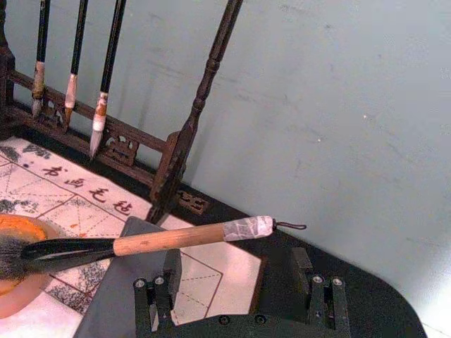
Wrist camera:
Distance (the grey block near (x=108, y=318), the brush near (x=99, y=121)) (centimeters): 20.4
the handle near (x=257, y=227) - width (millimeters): 12
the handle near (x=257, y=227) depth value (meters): 0.183
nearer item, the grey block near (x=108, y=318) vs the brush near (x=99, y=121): grey block
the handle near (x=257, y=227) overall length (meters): 0.113
